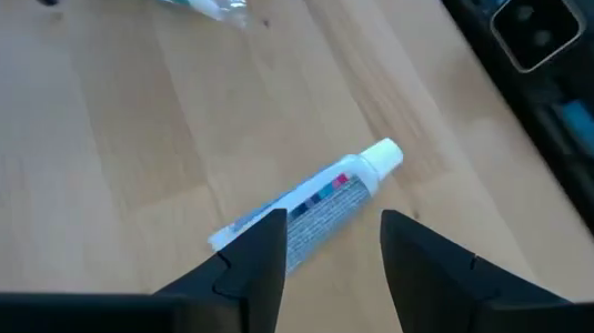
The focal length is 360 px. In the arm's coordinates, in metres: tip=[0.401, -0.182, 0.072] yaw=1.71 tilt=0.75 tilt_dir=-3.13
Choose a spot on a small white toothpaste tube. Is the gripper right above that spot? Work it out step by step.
Small white toothpaste tube: at (308, 200)
Spot straight below the gripper: (305, 256)
Offset right in the image ~ 0.000 m
Offset up in the image ~ 0.025 m
Image right, in the arm's axes = (cos(yaw), sin(yaw)) = (cos(1.71), sin(1.71)) = (-0.139, 0.990)
Image up, in the arm's axes = (-sin(yaw), cos(yaw)) = (-0.990, -0.139)
Move = offset right * image right + offset up * image up = 0.000 * (-0.139, 0.990) + 0.025 * (-0.990, -0.139) = (-0.025, -0.003) m
New position = tip + move = (0.401, -0.182) + (-0.025, -0.003) = (0.376, -0.185) m
Length of the move = sqrt((-0.025)**2 + (-0.003)**2) = 0.025 m
Lined up (within 0.02 m)? 0.025 >= 0.02, so no
